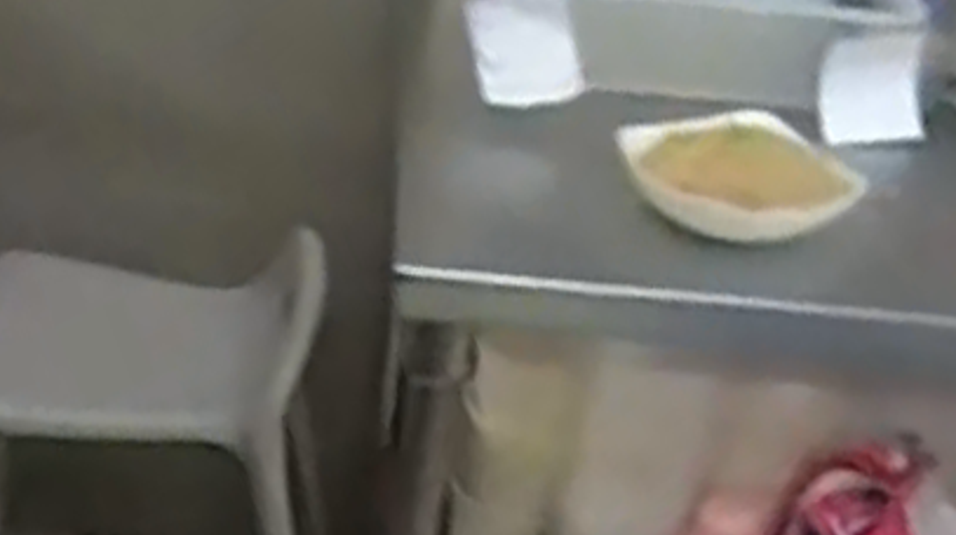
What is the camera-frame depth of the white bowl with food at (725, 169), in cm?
120.6
